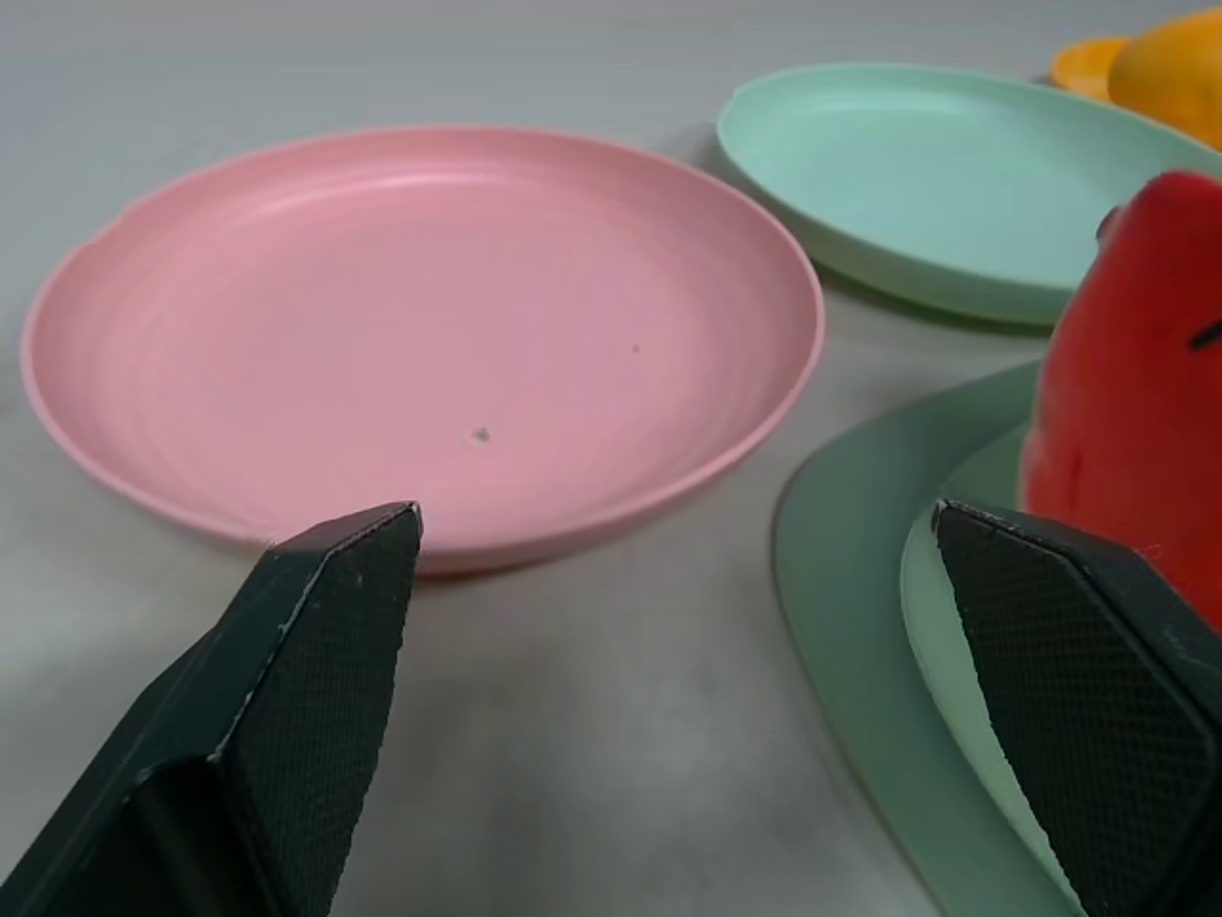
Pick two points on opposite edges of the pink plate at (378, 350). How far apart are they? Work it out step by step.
Real size: about 18.0 cm
Edges: (21, 350), (820, 350)
Size in pixels = 820 - 21 = 799 px
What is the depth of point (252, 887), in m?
0.061
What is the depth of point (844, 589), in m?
0.160
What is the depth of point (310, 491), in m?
0.170
